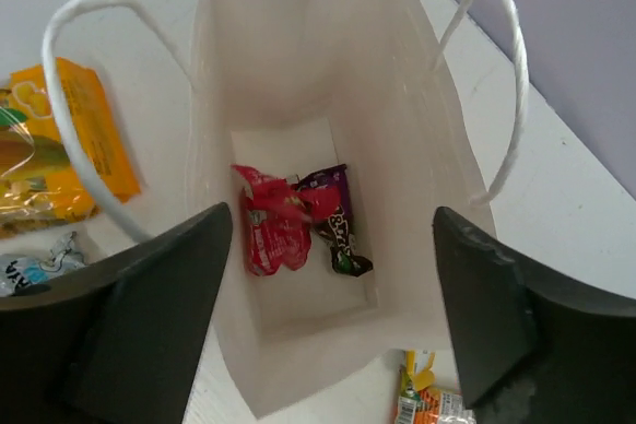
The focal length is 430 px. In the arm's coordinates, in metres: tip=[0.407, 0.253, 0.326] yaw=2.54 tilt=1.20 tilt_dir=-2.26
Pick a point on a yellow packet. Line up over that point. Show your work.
Yellow packet: pixel (42, 191)
Spot straight below the gripper: (281, 271)
Gap right in the image ≈ -0.204 m
Gap up in the image ≈ 0.057 m
Image right, in the arm's axes = (cos(yaw), sin(yaw)) = (cos(2.54), sin(2.54)) = (-0.824, 0.566)
Image up, in the arm's axes = (-sin(yaw), cos(yaw)) = (-0.566, -0.824)
Move = gap right × image right + gap up × image up = -0.204 × (-0.824, 0.566) + 0.057 × (-0.566, -0.824) = (0.136, -0.162) m
Goal = tip + move = (0.407, 0.253) + (0.136, -0.162) = (0.543, 0.091) m
Length of the move = √(0.136² + (-0.162)²) = 0.212 m
Lined up already (within 0.02 m)? 0.212 ≥ 0.02, so no
